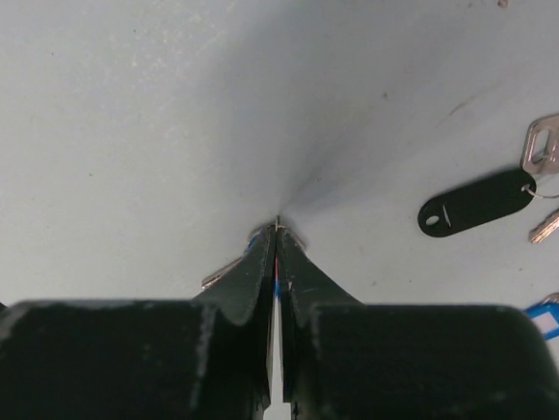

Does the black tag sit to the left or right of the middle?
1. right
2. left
1. right

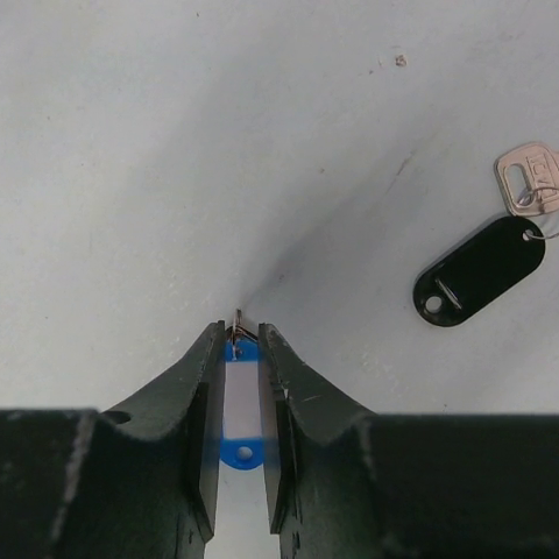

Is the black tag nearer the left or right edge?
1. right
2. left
1. right

